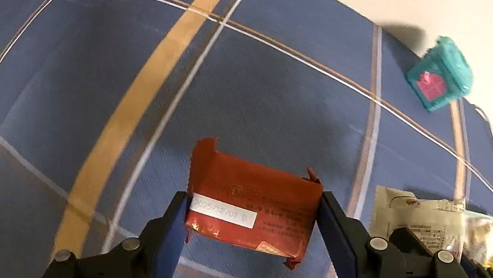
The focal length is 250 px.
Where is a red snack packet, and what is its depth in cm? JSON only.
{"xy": [245, 204], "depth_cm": 10.7}
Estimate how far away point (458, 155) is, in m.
0.294
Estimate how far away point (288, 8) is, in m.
0.283
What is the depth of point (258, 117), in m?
0.220
